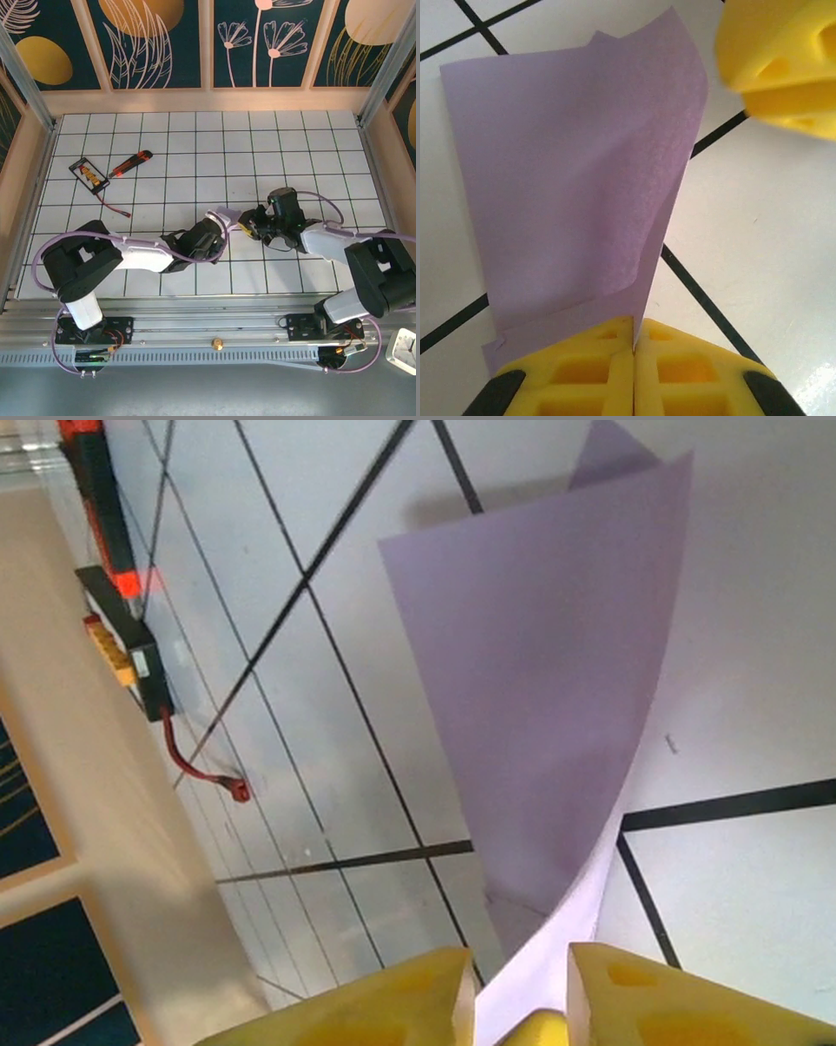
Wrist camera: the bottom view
Question: Forward distance along the tool axis, fingertips to the paper at 547,691? [cm] A rough figure will do. Use a full sentence.
Answer: The forward offset of the paper at 547,691 from the gripper's fingertips along the gripper's pointing direction is 7 centimetres.

Question: you need to point at the paper at 547,691 - up or down in your camera picture? Use a full sentence.
Answer: In the gripper's camera frame, the direction toward the paper at 547,691 is up.

